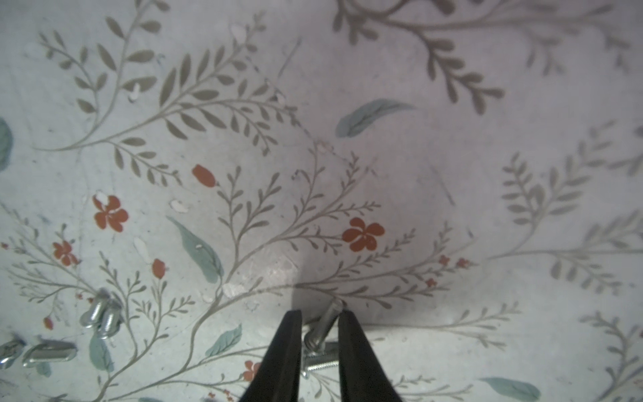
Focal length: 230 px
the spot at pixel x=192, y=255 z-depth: 9.8 cm
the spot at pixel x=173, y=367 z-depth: 12.1 cm
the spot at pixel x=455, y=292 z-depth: 8.8 cm
